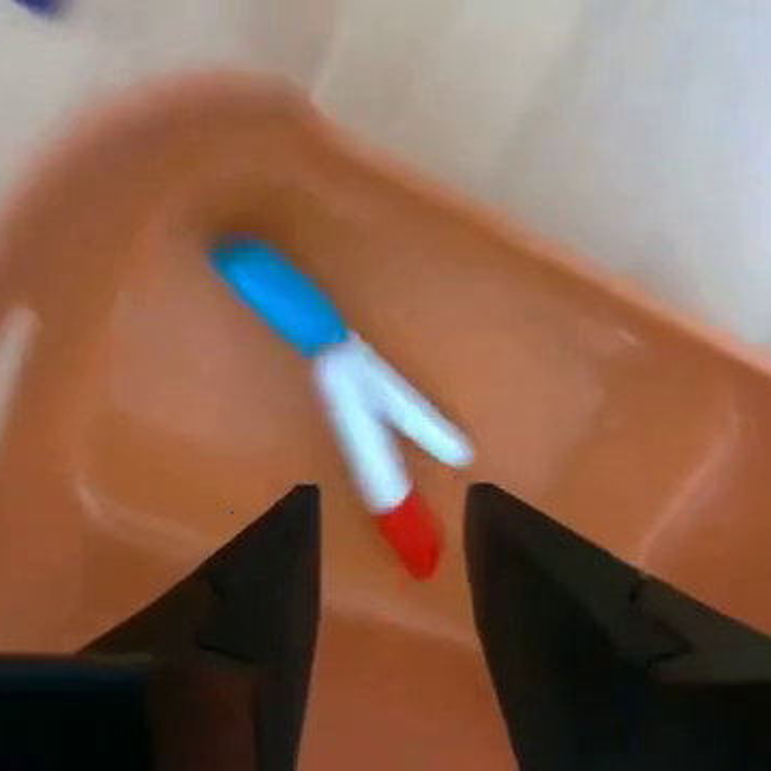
Question: Can you see if the red cap near (410,525) is left of the fingertips? Write 1 for yes and 0 for no.
Answer: 0

Question: Identify whether the end effector should move up or down in the wrist image to point at the red cap near (410,525).
Answer: Down.

Question: If we only count the gripper's forward direction, how far is the red cap near (410,525) from the fingertips?
Answer: 8.2cm.

